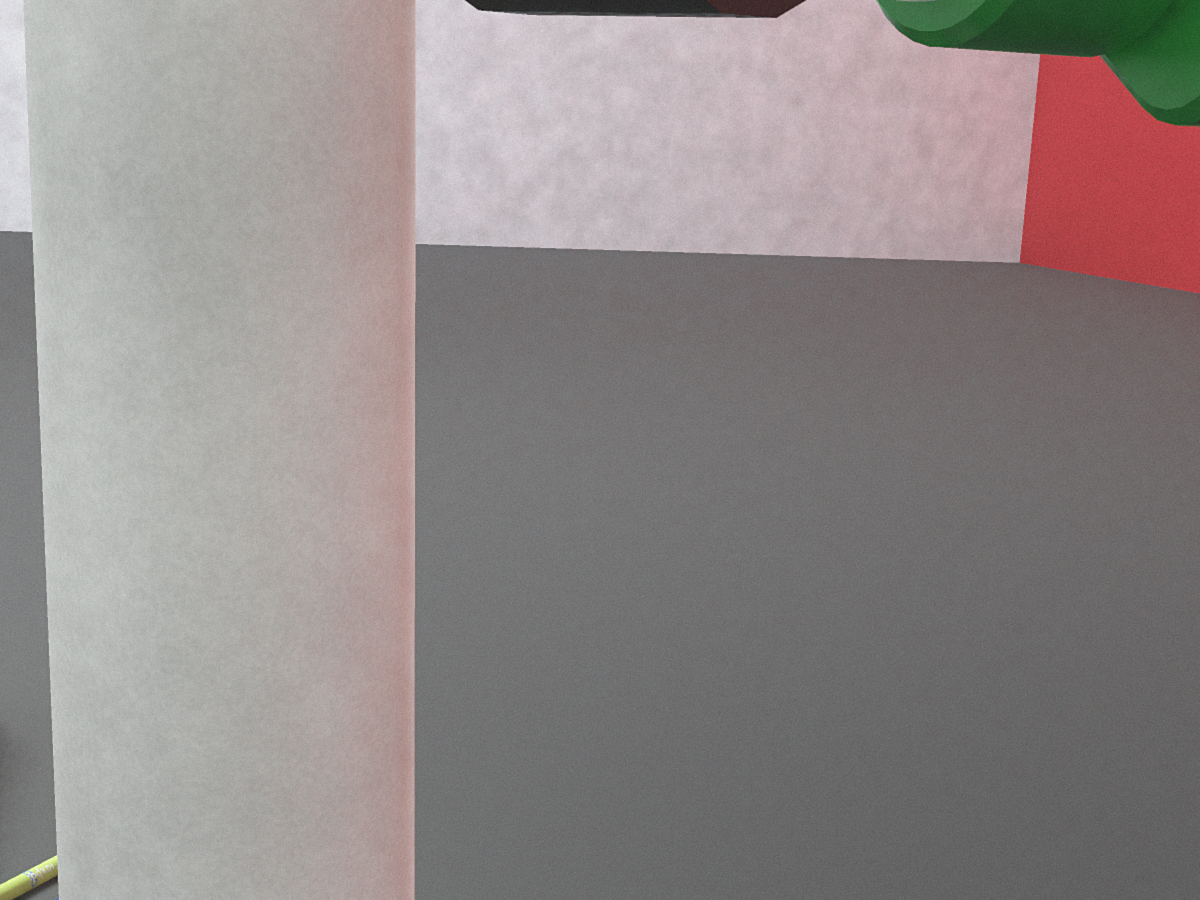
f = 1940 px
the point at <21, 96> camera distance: 3.87 m.
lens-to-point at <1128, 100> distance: 4.42 m.
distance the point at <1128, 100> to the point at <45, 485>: 4.44 m.
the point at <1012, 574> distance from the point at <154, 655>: 1.26 m.
